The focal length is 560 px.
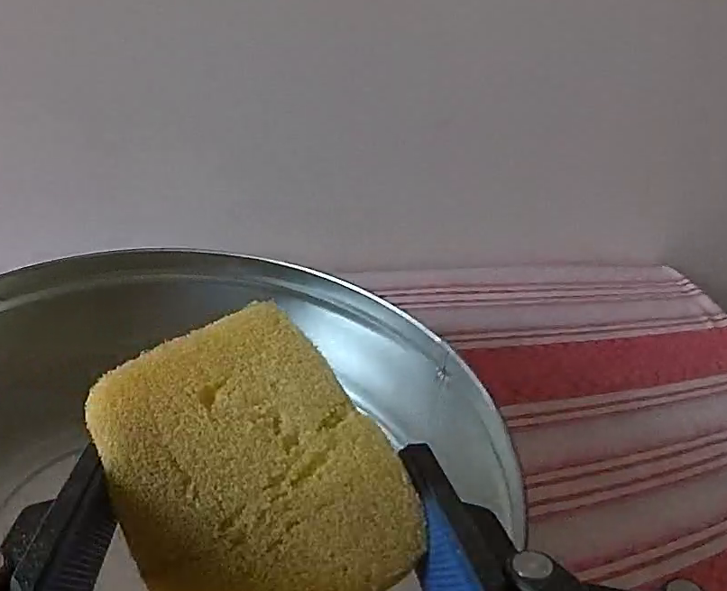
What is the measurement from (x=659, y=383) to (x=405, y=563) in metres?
0.26

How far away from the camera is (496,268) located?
0.40 meters

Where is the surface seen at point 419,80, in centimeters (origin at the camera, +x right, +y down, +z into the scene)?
(3.9, -13.1, 32.4)

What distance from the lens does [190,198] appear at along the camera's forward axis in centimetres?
33.0

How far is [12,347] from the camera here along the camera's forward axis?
0.22 m

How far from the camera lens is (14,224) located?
308 mm

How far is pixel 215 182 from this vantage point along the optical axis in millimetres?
329

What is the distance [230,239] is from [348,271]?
0.273 feet

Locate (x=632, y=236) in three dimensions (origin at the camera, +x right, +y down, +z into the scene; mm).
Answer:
(225, -48, 421)

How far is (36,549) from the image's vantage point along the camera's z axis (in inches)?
2.78

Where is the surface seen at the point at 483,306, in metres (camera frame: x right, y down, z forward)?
(0.077, 0.007, 0.351)

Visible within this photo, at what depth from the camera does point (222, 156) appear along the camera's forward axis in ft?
1.05

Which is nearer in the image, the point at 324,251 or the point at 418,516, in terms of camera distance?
the point at 418,516

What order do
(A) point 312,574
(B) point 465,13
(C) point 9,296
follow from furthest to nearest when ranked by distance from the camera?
(B) point 465,13 > (C) point 9,296 > (A) point 312,574

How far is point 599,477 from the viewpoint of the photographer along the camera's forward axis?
0.750 ft

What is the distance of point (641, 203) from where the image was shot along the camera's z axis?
0.41m

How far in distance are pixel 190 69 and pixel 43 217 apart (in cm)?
13.6

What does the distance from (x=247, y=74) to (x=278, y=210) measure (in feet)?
0.29

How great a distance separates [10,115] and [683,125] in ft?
1.58

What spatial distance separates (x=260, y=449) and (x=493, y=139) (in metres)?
0.30

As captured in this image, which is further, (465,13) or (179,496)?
(465,13)

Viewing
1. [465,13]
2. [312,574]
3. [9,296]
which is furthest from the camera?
[465,13]

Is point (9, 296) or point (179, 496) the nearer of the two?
point (179, 496)
